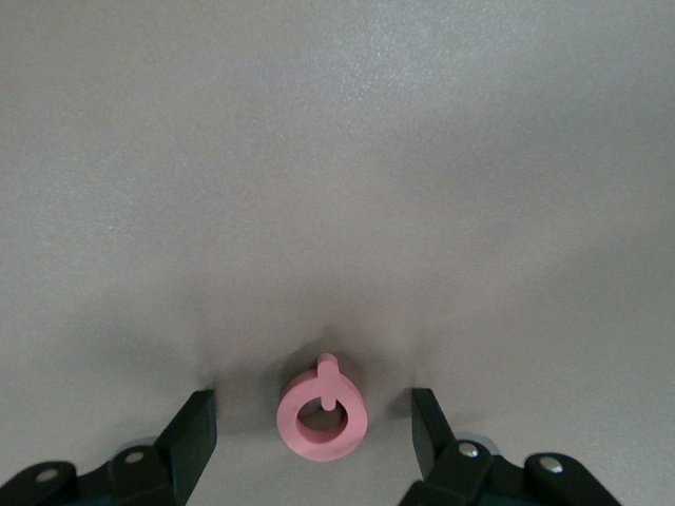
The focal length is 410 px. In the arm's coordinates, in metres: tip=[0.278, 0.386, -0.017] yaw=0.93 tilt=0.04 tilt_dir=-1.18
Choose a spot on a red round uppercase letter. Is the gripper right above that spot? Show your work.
Red round uppercase letter: pixel (322, 416)
Spot straight below the gripper: (312, 403)
Offset right in the picture ≈ 0.005 m
Offset up in the picture ≈ -0.003 m
Picture right, in the arm's axes = (cos(yaw), sin(yaw)) = (cos(0.93), sin(0.93)) = (0.598, 0.802)
Picture up, in the arm's axes = (-sin(yaw), cos(yaw)) = (-0.802, 0.598)
Move = offset right × picture right + offset up × picture up = 0.005 × (0.598, 0.802) + (-0.003) × (-0.802, 0.598) = (0.005, 0.002) m
Target = tip + move = (0.278, 0.386) + (0.005, 0.002) = (0.283, 0.388) m
Distance to move = √(0.005² + 0.002²) = 0.005 m
Lined up (within 0.02 m)? 0.005 < 0.02, so yes
